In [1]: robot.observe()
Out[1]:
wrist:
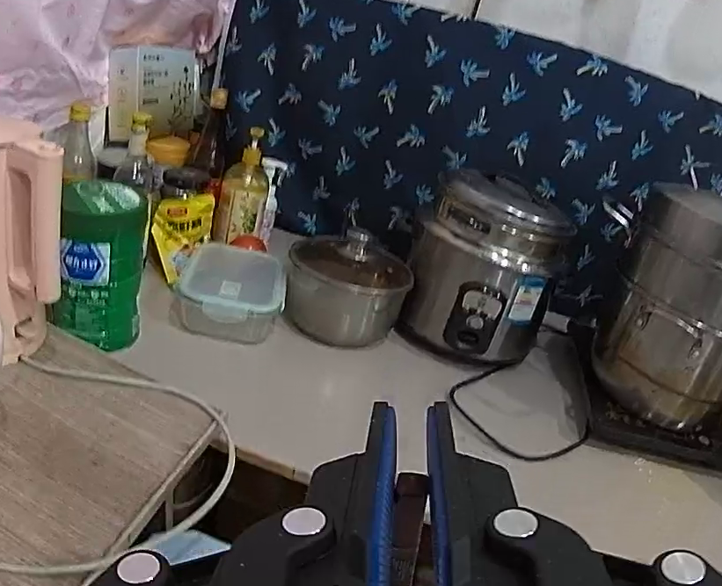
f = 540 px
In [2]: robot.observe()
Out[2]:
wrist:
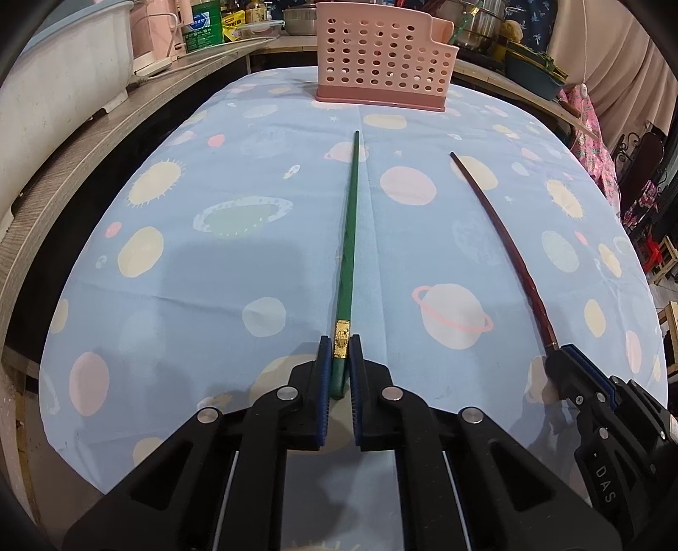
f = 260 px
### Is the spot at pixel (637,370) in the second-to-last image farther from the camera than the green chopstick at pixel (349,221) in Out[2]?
Yes

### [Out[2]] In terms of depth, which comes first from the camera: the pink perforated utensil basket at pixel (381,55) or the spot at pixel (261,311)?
The spot at pixel (261,311)

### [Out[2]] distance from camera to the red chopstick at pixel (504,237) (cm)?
17.2cm

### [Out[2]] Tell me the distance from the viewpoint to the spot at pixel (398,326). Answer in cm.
13.5cm

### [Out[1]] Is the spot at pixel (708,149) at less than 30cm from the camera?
No

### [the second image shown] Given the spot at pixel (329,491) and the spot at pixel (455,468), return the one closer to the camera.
The spot at pixel (455,468)

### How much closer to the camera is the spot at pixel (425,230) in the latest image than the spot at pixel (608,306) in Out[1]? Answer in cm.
57.0cm

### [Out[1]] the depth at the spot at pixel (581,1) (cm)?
89.7cm

